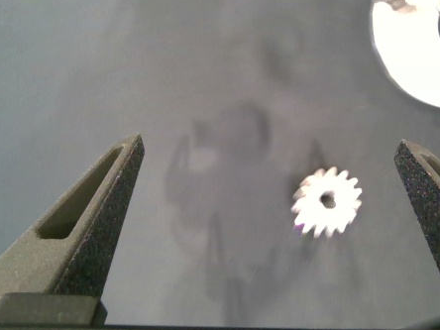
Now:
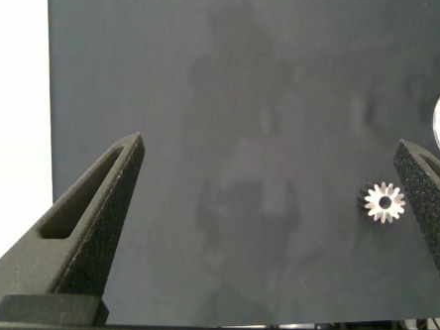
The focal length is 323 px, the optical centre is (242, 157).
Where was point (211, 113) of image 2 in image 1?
[15, 139]
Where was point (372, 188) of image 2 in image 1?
[305, 176]
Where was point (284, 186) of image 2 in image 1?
[174, 214]
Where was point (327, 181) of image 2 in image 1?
[236, 186]
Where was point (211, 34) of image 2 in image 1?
out of view
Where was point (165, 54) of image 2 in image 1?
out of view
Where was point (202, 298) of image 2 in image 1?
out of view
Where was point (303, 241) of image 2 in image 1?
[229, 280]
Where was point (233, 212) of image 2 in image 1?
[111, 275]
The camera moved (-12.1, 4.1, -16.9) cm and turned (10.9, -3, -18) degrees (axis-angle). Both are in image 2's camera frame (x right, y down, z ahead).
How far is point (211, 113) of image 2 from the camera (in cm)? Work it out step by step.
Match in image 1: (15, 139)
Lens distortion: small
With the camera's turn undone = (15, 139) rotated by (-10.9, 3, 18) degrees = (48, 135)
Shift in x = 48 − 211 = -163 px
Pixels from centre = 48 − 242 = -194 px
Depth = (focal length × move right − pixels from centre × move ahead) ÷ shift = (323 × (-12.1) − (-194) × (-16.9)) ÷ (-163) = (-3908.3 − 3278.6) ÷ (-163) = -7186.9 ÷ (-163) = 44.1 cm
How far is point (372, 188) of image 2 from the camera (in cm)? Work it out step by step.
Match in image 1: (305, 176)
Lens distortion: small
With the camera's turn undone = (305, 176) rotated by (-10.9, 3, 18) degrees = (306, 261)
Shift in y = 261 − 188 = 73 px
Pixels from centre = 261 − 157 = 104 px
Depth = (focal length × move down − pixels from centre × move ahead) ÷ shift = (323 × 4.1 − 104 × (-16.9)) ÷ 73 = (1324.3 − (-1757.6)) ÷ 73 = 3081.9 ÷ 73 = 42.2 cm
